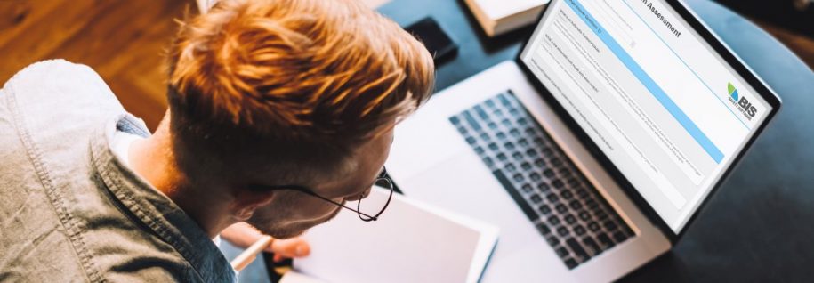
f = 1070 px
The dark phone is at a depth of 1.46 meters.
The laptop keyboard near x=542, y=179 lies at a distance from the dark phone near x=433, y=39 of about 0.25 meters.
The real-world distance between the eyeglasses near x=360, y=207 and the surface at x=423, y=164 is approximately 0.12 meters.
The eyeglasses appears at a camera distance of 1.30 meters.
